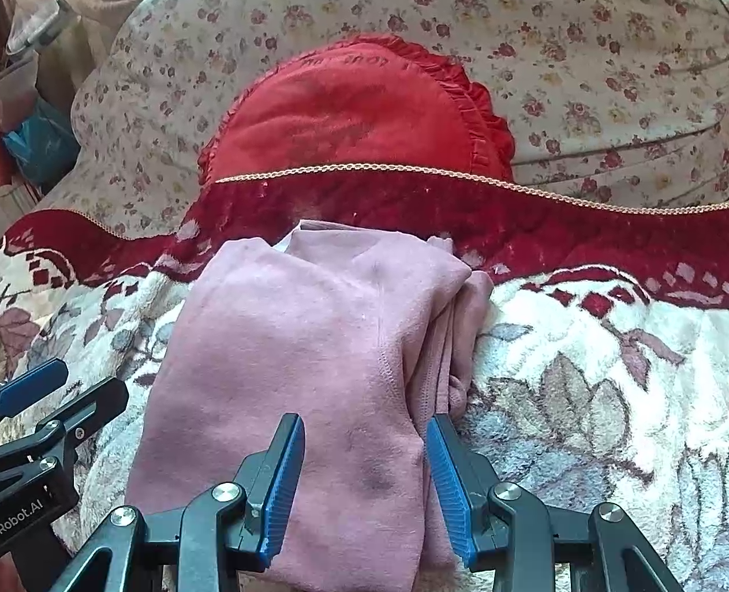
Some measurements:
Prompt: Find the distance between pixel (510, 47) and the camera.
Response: Roughly 385 mm

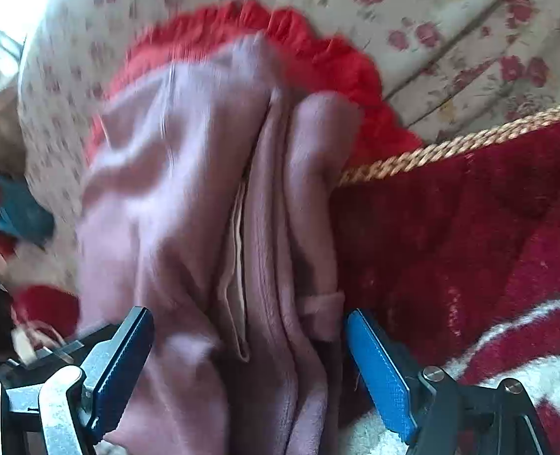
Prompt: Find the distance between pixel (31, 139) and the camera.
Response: Roughly 566 mm

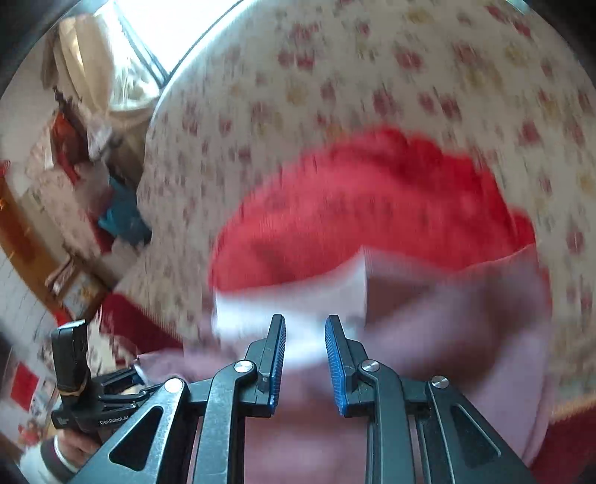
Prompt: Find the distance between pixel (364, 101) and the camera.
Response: Roughly 180 mm

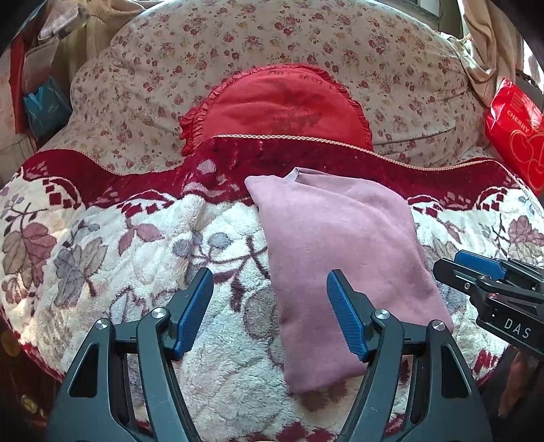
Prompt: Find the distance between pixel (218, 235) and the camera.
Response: Roughly 248 mm

